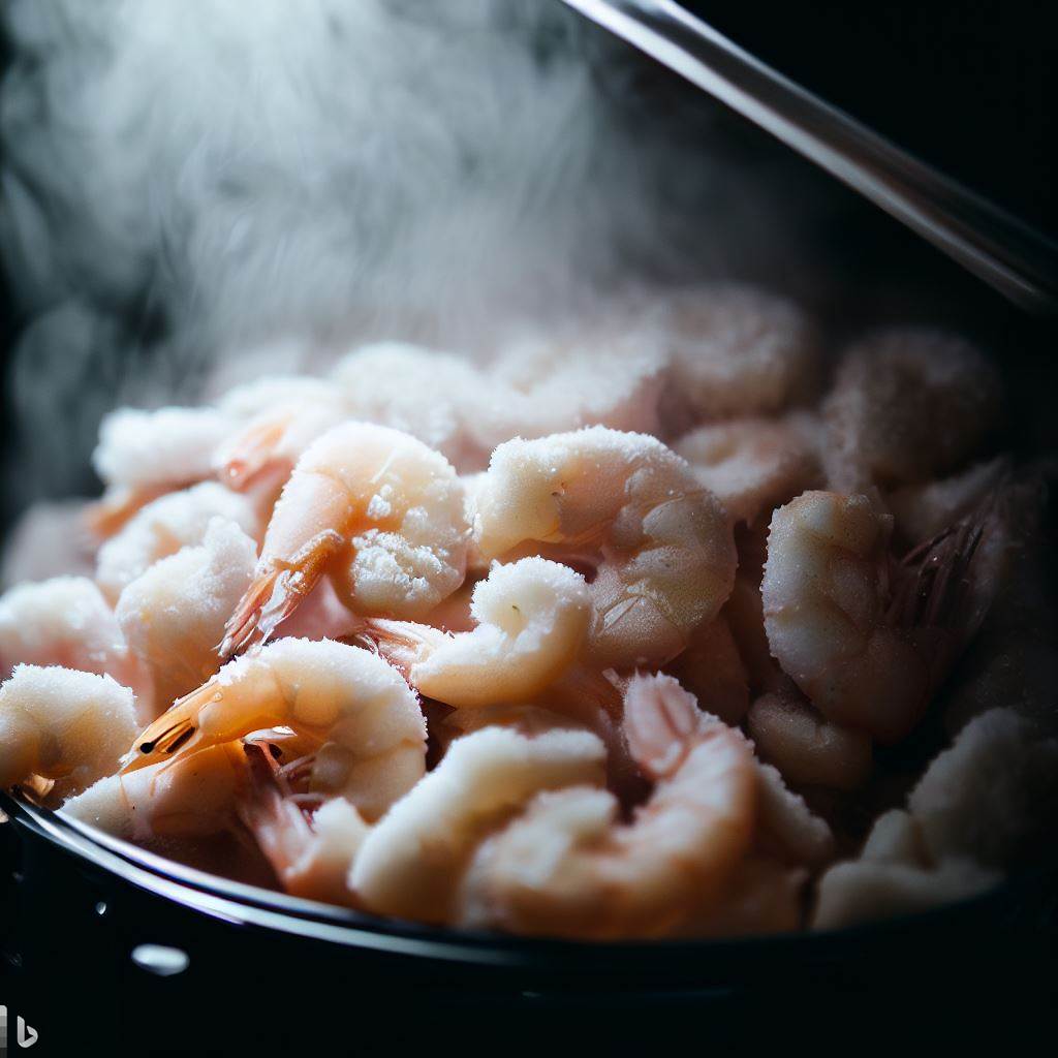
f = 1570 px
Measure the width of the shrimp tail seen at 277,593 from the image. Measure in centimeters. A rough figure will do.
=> 1
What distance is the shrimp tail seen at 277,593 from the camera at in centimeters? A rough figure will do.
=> 33
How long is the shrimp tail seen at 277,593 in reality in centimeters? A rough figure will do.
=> 4
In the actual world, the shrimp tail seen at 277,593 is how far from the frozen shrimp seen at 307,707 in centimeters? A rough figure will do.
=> 3
